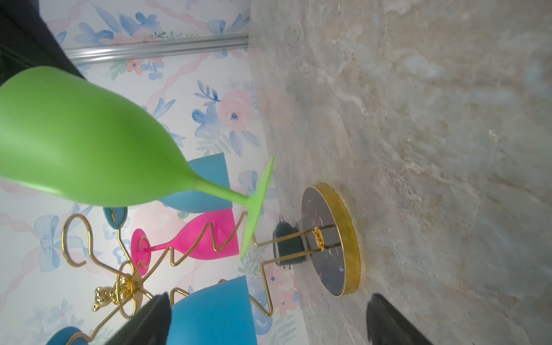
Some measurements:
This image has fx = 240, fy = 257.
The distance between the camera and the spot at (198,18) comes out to 29.4in.
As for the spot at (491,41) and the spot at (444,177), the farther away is the spot at (444,177).
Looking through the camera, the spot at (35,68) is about 5.9in away.
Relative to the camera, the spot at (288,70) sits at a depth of 17.6in.
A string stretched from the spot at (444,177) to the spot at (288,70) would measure 13.5in.
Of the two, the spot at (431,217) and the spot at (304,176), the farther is the spot at (304,176).
